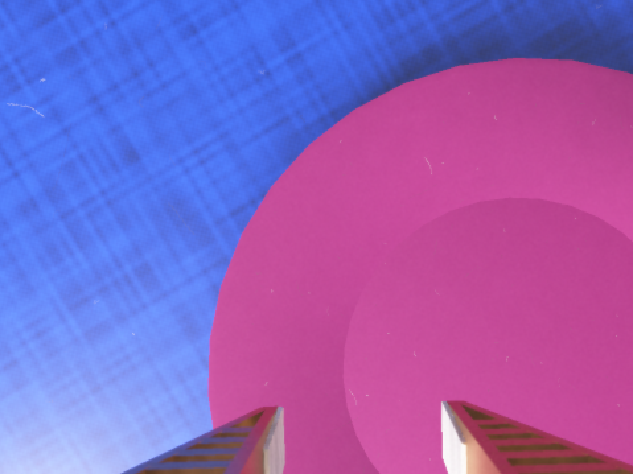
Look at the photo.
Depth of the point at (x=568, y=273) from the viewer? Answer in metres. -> 0.235 metres.
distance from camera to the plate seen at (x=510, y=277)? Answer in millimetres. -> 237 millimetres.
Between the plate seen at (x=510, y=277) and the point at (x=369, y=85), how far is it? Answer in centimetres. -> 10.0 centimetres.
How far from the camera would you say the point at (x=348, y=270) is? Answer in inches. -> 9.4 inches.
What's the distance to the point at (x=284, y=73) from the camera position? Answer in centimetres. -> 24.4 centimetres.
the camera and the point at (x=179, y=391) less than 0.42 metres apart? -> Yes.
